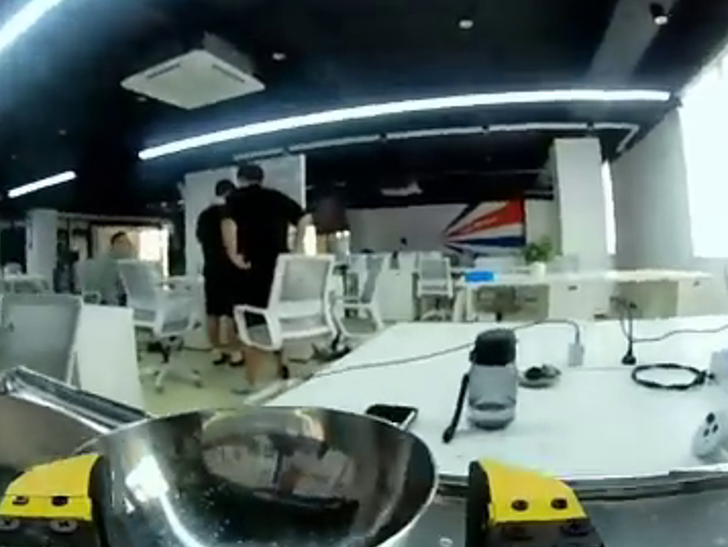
**Question:** Estimate the distance from the camera to the white table at pixel (604, 417). Measure in centimeters. Round it. Spell it out.
**Answer:** fifty-four centimetres

**Question:** Estimate the distance from the camera to the bottle at pixel (492, 376). Measure in centimeters. Round it. Spell it out.
**Answer:** fifty-five centimetres

**Question:** closer one? the steel bowl at pixel (268, 499) / the surface at (398, 313)
**Answer:** the steel bowl at pixel (268, 499)

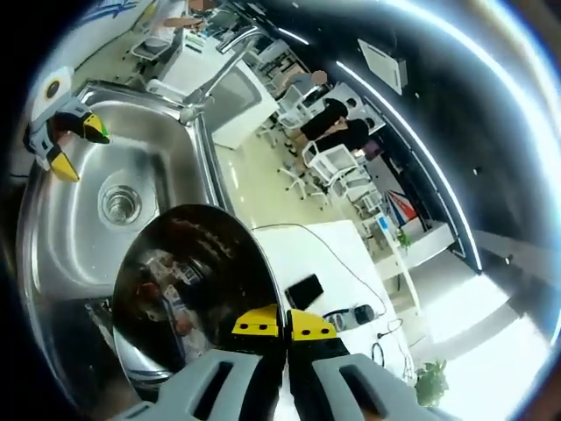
**Question:** Estimate the distance from the camera to the surface at (376, 248). Measure in centimeters. Round it. Spell it out.
**Answer:** three hundred eighty-seven centimetres

**Question:** Estimate the distance from the camera to the steel bowl at pixel (195, 294). Measure in centimeters. Round it. Spell it out.
**Answer:** fifteen centimetres

**Question:** closer one? the surface at (251, 274) / the surface at (374, 191)
**Answer:** the surface at (251, 274)

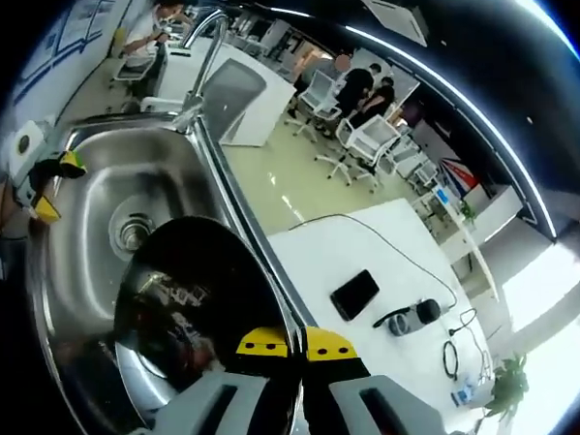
**Question:** Estimate the distance from the camera to the dark bowl at pixel (199, 315). Measure in centimeters. Round it. Spell it out.
**Answer:** fifteen centimetres

**Question:** Estimate the distance from the camera to the surface at (440, 141). Measure in centimeters. Round it. Spell it out.
**Answer:** three hundred ninety-one centimetres

**Question:** closer one? the surface at (338, 222) / the surface at (430, 201)
**Answer:** the surface at (338, 222)

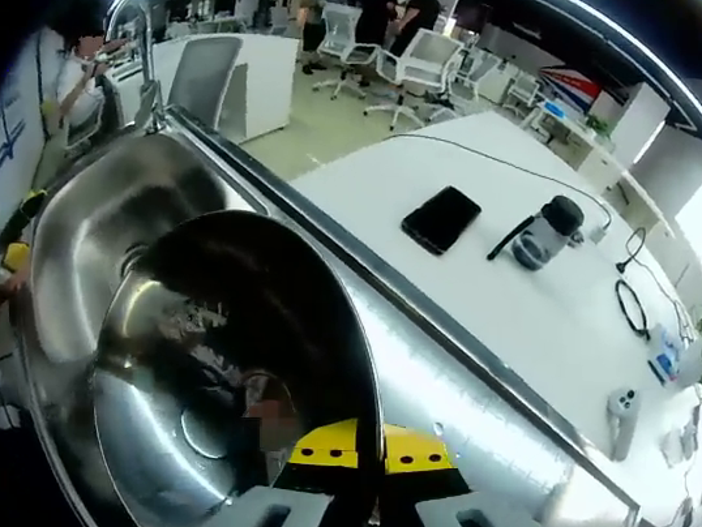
**Question:** Estimate the distance from the camera to the grey bottle at pixel (551, 231). Measure in centimeters. Round it. Spell it out.
**Answer:** thirty-three centimetres

**Question:** Estimate the distance from the camera to the dark phone at pixel (441, 219). Measure in centimeters. Round it. Spell it out.
**Answer:** forty centimetres

**Question:** closer one? the surface at (300, 470) / the surface at (456, 397)
**Answer:** the surface at (300, 470)

